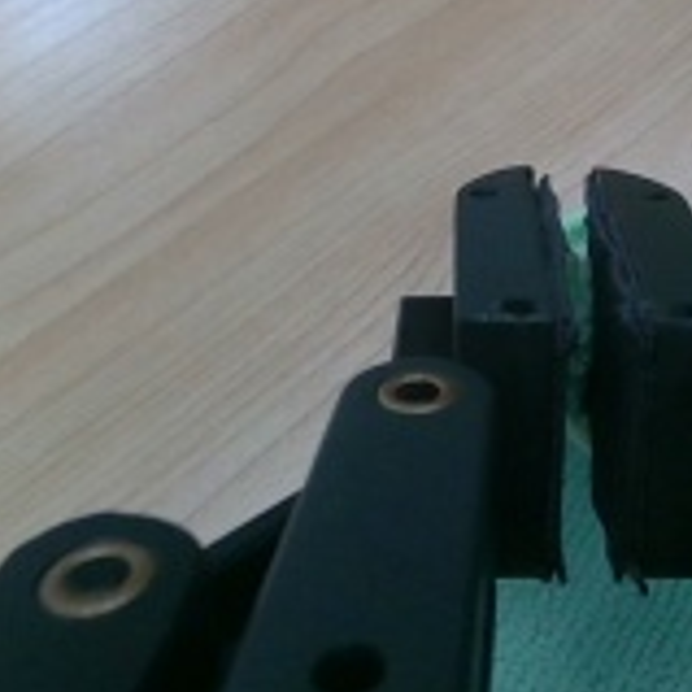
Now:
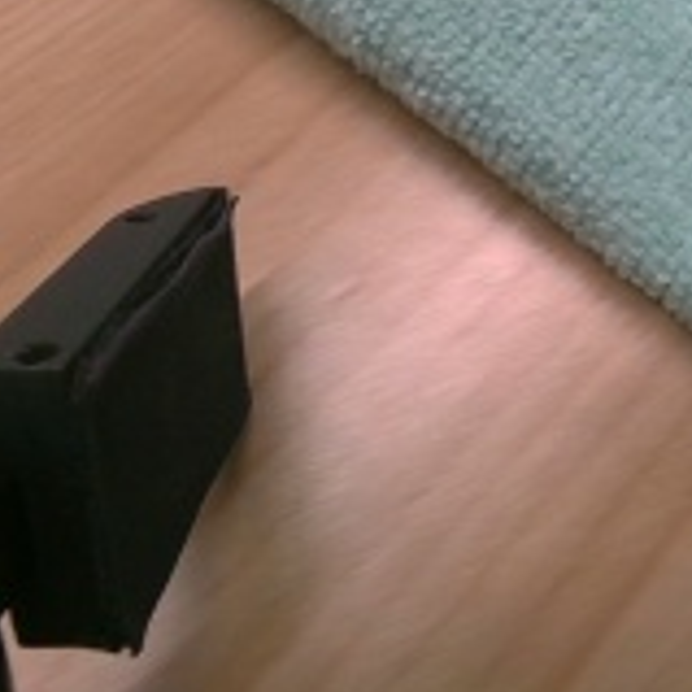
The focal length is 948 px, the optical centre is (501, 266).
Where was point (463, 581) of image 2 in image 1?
out of view
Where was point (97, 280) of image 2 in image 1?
on the gripper
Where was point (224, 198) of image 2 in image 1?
on the gripper
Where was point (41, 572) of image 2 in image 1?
on the gripper
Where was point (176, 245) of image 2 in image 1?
on the gripper
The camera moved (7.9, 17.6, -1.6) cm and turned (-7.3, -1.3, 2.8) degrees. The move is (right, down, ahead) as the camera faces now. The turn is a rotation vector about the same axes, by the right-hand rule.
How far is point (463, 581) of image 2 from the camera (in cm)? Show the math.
Match in image 1: out of view, so can't triangulate
Depth by eye ≈ 9.7 cm
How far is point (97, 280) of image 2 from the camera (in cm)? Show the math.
Match in image 1: it moves with the camera, so can't triangulate
Depth by eye ≈ 7.4 cm
